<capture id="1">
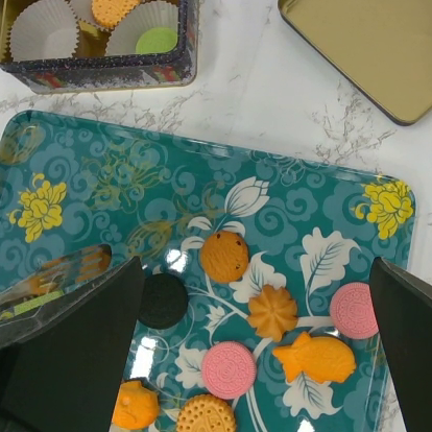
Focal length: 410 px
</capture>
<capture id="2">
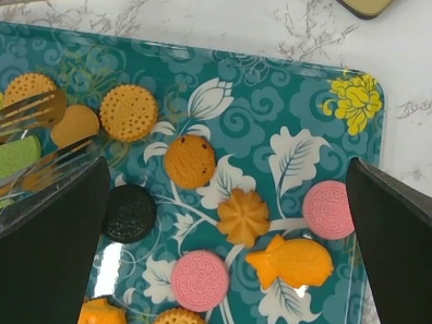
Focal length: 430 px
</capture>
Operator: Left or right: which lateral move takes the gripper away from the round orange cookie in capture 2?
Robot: Right
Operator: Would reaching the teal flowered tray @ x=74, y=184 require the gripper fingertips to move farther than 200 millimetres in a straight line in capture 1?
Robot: Yes
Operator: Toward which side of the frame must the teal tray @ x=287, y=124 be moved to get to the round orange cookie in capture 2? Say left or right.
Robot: Left
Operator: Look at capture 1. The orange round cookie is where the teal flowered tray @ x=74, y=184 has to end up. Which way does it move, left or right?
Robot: Right
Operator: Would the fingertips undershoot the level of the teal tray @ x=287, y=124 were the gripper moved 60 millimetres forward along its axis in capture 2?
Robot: Yes
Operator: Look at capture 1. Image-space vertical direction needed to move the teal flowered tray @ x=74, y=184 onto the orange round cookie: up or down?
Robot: Down
